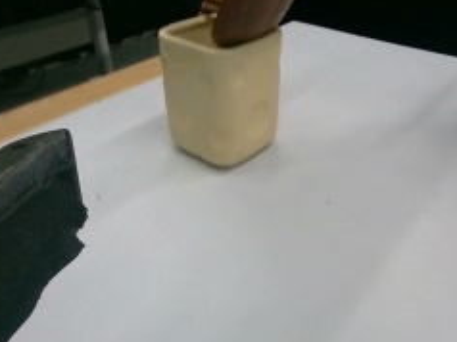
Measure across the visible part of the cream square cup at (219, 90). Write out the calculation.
True span ≈ 9.7 cm
Edges: (163, 89), (277, 93)
Span in pixels = √((277 − 163)² + (93 − 89)²) = 114 px
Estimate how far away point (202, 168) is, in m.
0.374
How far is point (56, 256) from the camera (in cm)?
8.7
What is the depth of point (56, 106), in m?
0.487
